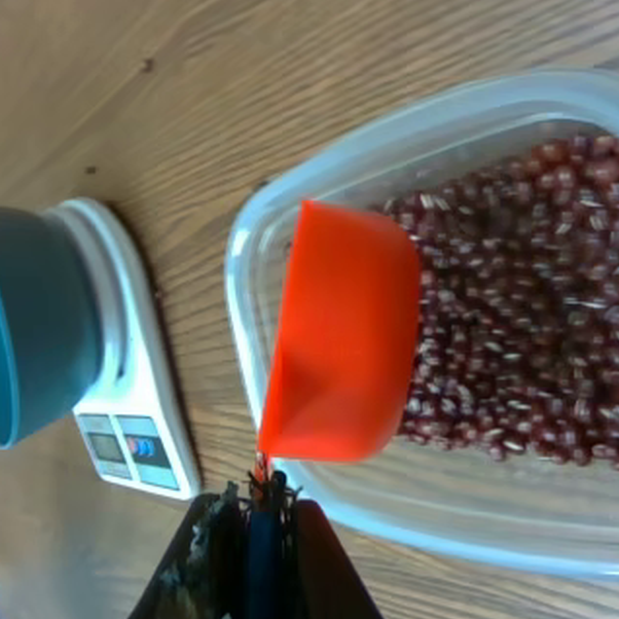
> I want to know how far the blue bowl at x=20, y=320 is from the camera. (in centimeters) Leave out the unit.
35.8
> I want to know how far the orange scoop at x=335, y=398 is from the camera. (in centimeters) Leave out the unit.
14.0
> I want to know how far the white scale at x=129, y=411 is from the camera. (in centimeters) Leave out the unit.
44.3
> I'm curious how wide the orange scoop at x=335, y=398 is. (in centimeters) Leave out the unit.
3.3
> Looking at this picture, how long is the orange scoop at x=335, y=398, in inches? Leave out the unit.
2.4
